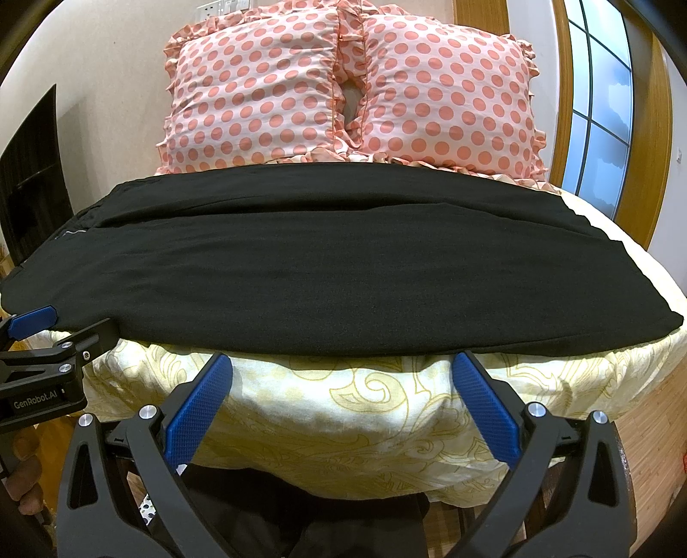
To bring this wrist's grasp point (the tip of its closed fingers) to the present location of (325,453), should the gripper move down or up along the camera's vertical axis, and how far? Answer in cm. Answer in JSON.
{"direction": "down", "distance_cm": 5.3}

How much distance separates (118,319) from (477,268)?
24.9 centimetres

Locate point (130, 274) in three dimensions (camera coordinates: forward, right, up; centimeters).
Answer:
(16.4, -17.1, 0.4)

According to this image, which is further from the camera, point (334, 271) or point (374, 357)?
point (334, 271)

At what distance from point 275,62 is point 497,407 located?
0.64m

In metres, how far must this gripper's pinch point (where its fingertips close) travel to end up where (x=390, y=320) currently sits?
0.03

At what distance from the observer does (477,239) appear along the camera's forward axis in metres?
0.20

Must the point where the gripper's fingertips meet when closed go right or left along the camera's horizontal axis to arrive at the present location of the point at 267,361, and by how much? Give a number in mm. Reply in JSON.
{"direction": "left", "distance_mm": 38}

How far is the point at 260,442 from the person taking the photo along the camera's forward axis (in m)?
0.12

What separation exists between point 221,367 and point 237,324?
0.03 meters

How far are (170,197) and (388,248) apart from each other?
1.023ft

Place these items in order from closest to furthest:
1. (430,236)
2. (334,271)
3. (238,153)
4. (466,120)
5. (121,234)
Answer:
(334,271), (430,236), (121,234), (466,120), (238,153)

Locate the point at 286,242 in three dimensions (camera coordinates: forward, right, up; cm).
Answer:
(19.6, -4.2, 2.8)

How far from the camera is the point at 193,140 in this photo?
45.5cm

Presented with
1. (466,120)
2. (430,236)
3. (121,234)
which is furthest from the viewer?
(466,120)

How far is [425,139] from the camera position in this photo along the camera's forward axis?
1.422 feet

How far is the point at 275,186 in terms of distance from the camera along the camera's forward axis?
0.29 metres

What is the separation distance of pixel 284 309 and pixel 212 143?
50.6cm

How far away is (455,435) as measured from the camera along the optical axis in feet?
0.36

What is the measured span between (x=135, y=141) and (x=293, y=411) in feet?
3.06

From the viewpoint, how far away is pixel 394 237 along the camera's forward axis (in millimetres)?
199

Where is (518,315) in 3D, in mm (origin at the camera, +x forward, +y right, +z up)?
(130, 103, -21)

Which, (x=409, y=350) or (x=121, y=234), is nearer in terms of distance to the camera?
(x=409, y=350)

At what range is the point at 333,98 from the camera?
1.529 feet

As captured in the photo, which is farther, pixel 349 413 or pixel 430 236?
pixel 430 236

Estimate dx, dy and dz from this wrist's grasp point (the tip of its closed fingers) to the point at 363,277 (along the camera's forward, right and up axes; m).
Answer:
(0.030, 0.012, 0.038)

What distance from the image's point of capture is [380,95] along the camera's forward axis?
1.430 ft
